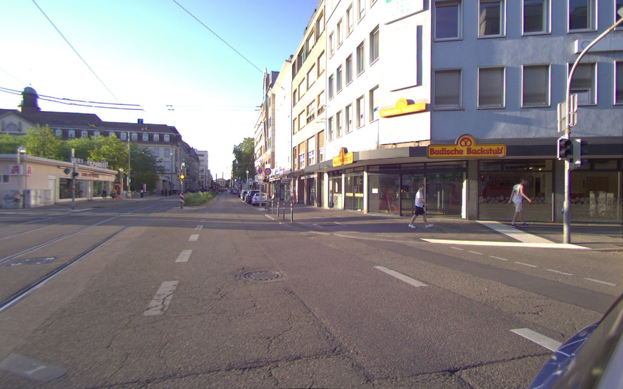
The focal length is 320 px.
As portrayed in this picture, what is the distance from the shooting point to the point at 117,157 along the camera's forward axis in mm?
50751

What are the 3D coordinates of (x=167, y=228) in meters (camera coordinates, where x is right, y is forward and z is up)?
(-5.30, 12.21, -1.39)

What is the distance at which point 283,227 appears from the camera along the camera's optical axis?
1315cm

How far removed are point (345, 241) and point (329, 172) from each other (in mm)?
15412

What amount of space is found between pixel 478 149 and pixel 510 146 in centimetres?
118

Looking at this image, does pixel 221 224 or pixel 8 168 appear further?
pixel 8 168

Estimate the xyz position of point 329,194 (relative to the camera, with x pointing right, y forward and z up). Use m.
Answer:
(1.70, 24.70, -0.28)

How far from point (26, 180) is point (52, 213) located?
9858mm

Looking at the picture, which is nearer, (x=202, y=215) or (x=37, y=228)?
(x=37, y=228)

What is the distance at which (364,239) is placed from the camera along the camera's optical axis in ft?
33.2

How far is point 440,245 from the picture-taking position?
29.9 ft

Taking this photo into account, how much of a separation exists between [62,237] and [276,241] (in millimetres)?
6889

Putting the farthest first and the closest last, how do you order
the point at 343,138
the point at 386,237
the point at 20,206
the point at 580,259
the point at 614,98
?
the point at 20,206, the point at 343,138, the point at 614,98, the point at 386,237, the point at 580,259

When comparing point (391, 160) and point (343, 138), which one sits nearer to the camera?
point (391, 160)

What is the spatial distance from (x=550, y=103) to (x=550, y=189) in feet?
11.8

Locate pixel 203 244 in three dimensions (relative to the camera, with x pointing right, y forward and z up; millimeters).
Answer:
(-2822, 8781, -1424)

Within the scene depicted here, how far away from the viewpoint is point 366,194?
59.9ft

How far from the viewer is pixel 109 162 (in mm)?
50060

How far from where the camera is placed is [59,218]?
16.7 metres

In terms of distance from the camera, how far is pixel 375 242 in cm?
954

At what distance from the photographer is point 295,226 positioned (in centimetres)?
1377

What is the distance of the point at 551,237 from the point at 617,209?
249 inches

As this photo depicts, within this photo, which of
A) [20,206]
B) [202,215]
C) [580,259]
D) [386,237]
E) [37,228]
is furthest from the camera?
[20,206]
